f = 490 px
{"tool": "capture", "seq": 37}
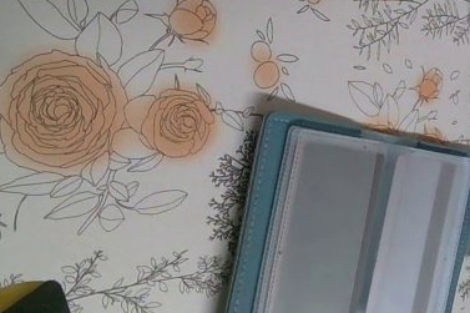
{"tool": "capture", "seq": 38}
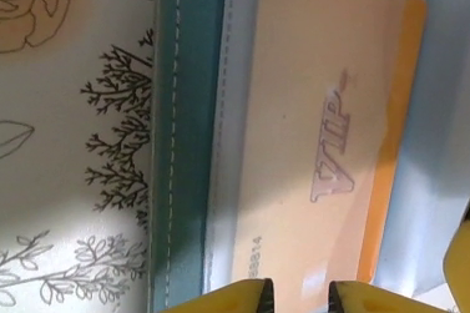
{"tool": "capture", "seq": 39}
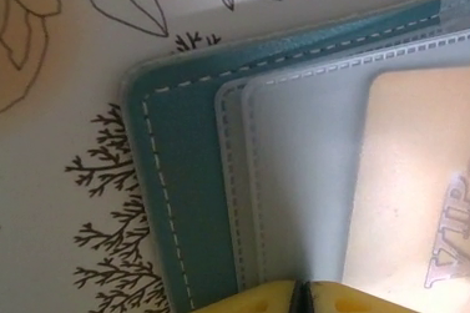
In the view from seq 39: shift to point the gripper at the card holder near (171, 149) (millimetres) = 20 to the left, 37 up
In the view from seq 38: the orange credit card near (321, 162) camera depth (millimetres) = 117
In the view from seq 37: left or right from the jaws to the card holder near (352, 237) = right
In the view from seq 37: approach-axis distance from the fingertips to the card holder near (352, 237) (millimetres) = 112
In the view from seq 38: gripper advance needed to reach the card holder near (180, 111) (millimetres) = 13
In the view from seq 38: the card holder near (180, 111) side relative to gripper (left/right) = left
